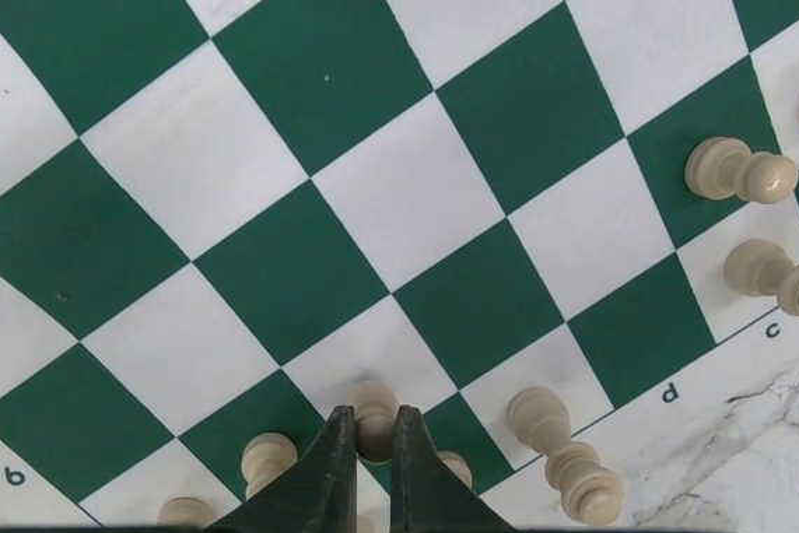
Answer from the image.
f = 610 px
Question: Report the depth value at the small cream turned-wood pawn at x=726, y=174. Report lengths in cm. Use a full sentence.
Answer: The distance from the camera to the small cream turned-wood pawn at x=726, y=174 is 15.3 cm.

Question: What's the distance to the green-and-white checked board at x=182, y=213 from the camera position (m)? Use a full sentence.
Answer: In camera coordinates, the green-and-white checked board at x=182, y=213 has a depth of 0.148 m.

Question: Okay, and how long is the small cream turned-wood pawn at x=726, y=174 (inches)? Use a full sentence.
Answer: Tip to tip, the small cream turned-wood pawn at x=726, y=174 measures about 1.1 in.

